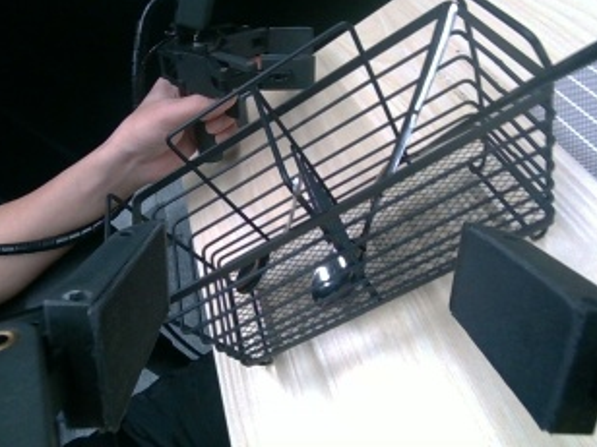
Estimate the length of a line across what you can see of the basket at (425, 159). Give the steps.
True span ~ 17.9 cm
Opposite edges: (294, 52), (405, 291)
Apparent span = sqrt((405 - 294)**2 + (291 - 52)**2) = 264 px
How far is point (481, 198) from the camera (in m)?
0.28
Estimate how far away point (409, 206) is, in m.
0.30
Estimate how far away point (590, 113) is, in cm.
27.3
